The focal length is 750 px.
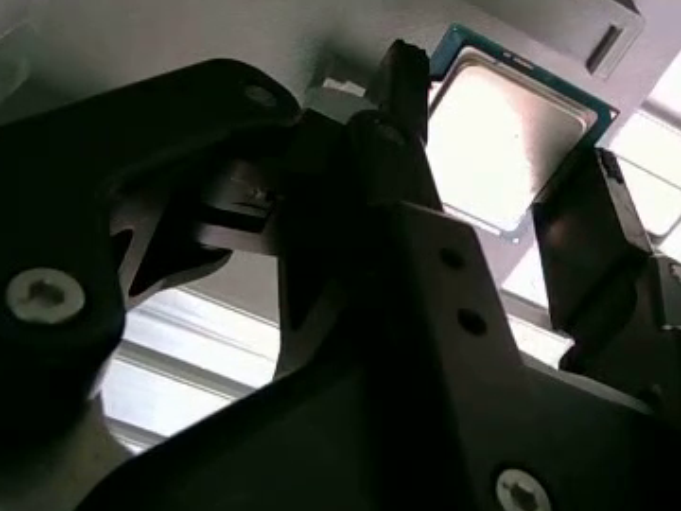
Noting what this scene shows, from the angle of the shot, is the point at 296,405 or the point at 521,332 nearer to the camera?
the point at 296,405

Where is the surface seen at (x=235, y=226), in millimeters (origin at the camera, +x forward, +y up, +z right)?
(118, 5, -16)

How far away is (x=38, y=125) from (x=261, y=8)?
0.099 m

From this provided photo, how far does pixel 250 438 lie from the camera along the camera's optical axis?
0.069 metres

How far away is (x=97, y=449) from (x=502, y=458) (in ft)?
0.120

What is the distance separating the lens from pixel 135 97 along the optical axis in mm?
102

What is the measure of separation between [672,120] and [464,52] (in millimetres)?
88

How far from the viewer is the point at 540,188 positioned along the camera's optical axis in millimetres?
154

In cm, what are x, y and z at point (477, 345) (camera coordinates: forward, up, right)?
(7.8, -0.9, 1.4)

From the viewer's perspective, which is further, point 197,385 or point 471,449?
point 197,385

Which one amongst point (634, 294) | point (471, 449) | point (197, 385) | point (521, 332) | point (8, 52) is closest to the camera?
point (471, 449)

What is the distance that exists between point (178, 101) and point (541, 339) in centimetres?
17.4

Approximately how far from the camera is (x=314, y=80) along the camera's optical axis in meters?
0.189

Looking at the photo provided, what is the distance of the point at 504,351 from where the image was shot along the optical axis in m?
0.079

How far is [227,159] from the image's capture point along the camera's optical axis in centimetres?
10.7

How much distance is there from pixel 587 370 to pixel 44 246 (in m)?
0.075

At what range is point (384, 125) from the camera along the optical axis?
0.385 feet

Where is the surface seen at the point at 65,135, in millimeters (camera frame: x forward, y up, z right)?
(92, 14, -32)

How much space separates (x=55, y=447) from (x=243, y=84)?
0.196ft

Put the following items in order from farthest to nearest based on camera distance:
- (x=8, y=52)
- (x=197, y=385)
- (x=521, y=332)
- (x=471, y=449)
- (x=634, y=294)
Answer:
(x=197, y=385) > (x=521, y=332) > (x=8, y=52) > (x=634, y=294) > (x=471, y=449)

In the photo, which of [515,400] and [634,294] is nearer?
[515,400]

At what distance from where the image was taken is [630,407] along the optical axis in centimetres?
8.6

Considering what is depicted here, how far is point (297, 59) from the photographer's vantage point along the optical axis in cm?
18.6
